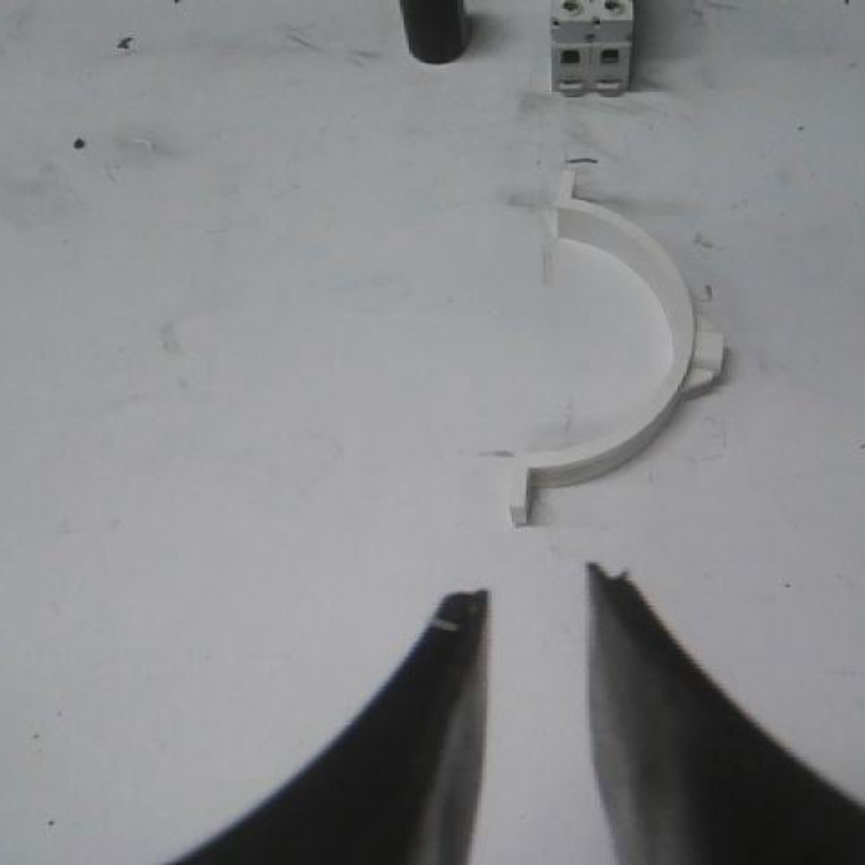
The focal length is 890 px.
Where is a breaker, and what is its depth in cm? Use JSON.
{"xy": [593, 31], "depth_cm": 38.7}
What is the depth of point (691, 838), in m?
0.064
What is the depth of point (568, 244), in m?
0.385
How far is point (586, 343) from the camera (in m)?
0.363
